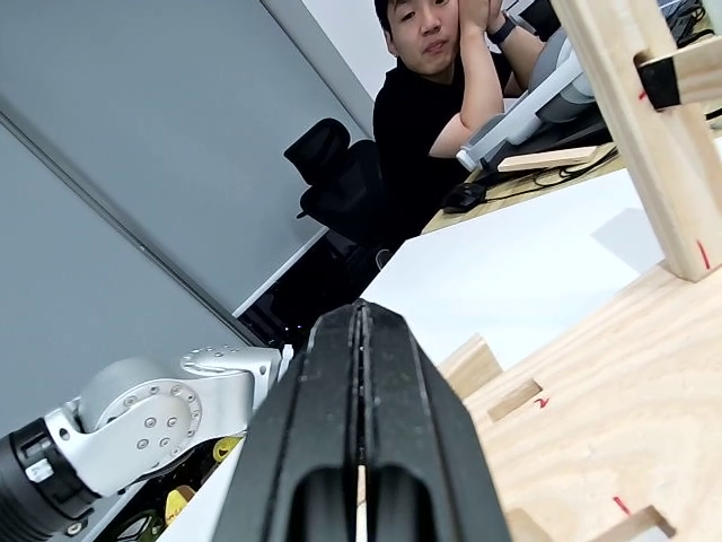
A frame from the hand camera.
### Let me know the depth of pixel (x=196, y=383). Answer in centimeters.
22.1 centimeters

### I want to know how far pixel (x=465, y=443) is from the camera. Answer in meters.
0.059 meters

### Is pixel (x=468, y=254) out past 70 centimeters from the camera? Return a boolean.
false

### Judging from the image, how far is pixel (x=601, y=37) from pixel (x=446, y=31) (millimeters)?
764 millimeters

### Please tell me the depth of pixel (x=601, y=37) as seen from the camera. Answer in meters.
0.152 meters

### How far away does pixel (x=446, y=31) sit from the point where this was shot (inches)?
29.8 inches

